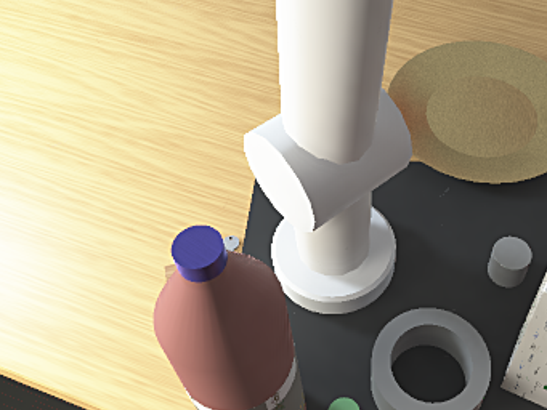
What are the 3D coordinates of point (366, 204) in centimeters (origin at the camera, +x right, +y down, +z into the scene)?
(8.7, -0.1, 62.0)

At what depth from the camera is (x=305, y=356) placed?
2.239 feet

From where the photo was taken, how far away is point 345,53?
0.428m

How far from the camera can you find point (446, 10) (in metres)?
0.973

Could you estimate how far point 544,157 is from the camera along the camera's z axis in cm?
77.5

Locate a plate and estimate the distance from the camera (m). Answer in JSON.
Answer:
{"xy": [486, 111], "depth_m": 0.842}

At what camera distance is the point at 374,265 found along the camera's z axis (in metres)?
0.694

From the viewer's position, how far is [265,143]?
544 millimetres

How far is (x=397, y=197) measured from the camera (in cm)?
78.2

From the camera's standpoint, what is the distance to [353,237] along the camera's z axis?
64.3 centimetres

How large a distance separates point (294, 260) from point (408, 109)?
0.897ft

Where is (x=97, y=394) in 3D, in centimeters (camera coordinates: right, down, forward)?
(-16.8, 18.3, 68.7)
